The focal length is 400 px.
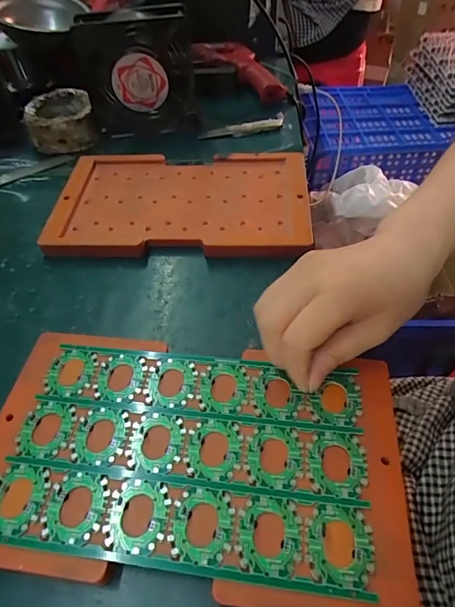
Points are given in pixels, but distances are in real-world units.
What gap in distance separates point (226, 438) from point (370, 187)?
710 mm

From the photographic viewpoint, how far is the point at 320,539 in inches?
7.89

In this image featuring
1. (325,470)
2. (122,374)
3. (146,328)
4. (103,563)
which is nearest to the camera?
(103,563)

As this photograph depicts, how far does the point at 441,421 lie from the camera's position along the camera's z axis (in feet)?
1.135

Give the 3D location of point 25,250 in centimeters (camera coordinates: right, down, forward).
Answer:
(-18.3, -4.8, 36.7)

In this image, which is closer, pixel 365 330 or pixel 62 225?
pixel 365 330

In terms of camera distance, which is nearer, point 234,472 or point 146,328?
point 234,472

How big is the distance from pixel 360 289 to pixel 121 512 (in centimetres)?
17.6

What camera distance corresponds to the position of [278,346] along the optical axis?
0.233m

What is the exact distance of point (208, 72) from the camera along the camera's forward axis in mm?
527

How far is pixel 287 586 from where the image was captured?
0.620ft

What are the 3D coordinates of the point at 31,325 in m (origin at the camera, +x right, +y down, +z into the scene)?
(-0.152, 0.017, 0.313)

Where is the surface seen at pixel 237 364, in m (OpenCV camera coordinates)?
(0.007, 0.041, 0.267)

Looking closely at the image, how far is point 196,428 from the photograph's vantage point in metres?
0.241

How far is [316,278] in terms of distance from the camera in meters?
0.231

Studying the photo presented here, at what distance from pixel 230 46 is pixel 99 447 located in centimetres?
55.2

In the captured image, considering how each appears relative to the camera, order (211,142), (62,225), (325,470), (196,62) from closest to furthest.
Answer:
1. (325,470)
2. (62,225)
3. (211,142)
4. (196,62)

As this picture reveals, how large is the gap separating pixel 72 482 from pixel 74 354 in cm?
8.6

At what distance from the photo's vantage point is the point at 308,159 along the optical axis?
1009mm

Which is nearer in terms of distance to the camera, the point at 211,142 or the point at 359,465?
the point at 359,465

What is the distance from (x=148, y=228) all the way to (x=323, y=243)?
1.817 feet

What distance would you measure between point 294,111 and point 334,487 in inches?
18.22

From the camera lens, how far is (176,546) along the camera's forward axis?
0.202 meters
